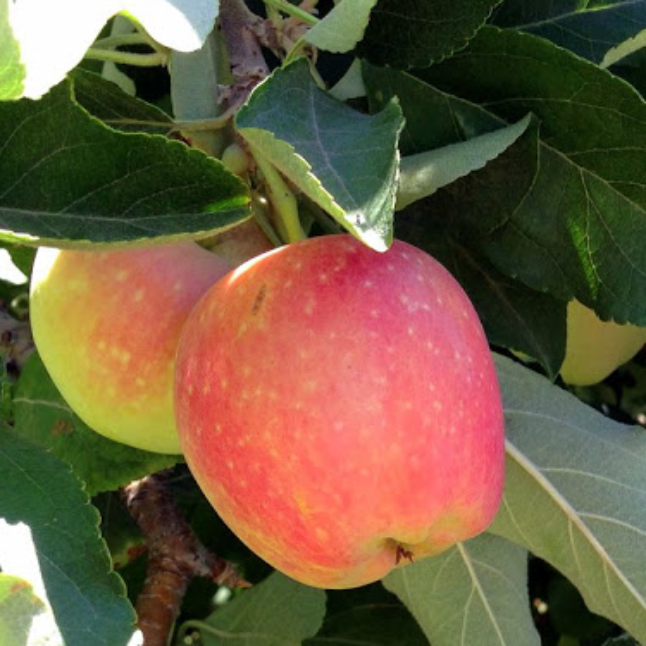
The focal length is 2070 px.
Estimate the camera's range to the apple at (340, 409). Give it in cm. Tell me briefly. From the viewpoint of this photo, the apple at (340, 409) is 38.2 centimeters away.
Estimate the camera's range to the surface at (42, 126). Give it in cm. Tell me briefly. From the viewpoint of this photo, the surface at (42, 126) is 40.4 centimeters away.
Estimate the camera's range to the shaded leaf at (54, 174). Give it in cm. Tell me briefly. From the viewpoint of this photo, the shaded leaf at (54, 174) is 40.1 centimeters away.
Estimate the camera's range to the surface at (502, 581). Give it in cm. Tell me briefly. From the viewpoint of this photo, the surface at (502, 581) is 47.2 centimeters away.
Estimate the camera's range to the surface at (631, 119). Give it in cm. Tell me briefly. From the viewpoint of this photo, the surface at (631, 119) is 40.7 centimeters away.
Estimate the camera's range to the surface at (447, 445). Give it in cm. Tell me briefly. From the viewpoint of this photo, the surface at (447, 445) is 38.7 centimeters away.
